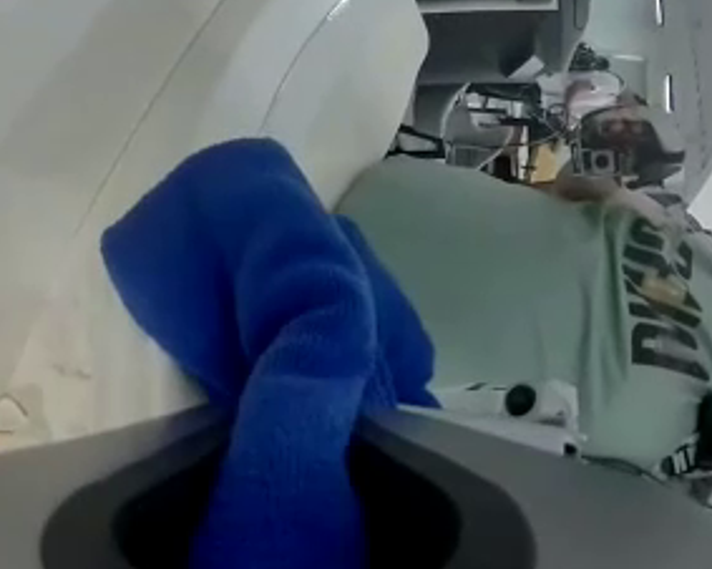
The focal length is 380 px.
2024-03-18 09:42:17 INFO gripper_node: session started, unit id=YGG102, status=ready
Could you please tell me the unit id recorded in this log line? YGG102
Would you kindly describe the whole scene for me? A bunched blue cloth is in the foreground, between the dark-edged parts of a gripper, with a smooth pale surface beside it. A person in a light green shirt with dark lettering is on the right, wearing something on their head. Behind them is a cluttered area with cables and assorted equipment.
Is the spot at pixel [504, 227] nearer the camera than the spot at pixel [459, 8], or is it the reverse? Answer in JSON. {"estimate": "spot at pixel [504, 227]"}
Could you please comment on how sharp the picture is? The picture is rather soft and blurry, especially in the background.
Depth to the blue cloth at [278, 404], please. [centimeters] Answer in JSON. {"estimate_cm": 8.5}
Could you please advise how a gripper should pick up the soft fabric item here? Pinch a fold gently and lift.
Using depth, how far is the blue cloth at [278, 404] from the spot at pixel [366, 8], in centimeters? Answer in JSON. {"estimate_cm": 22.0}
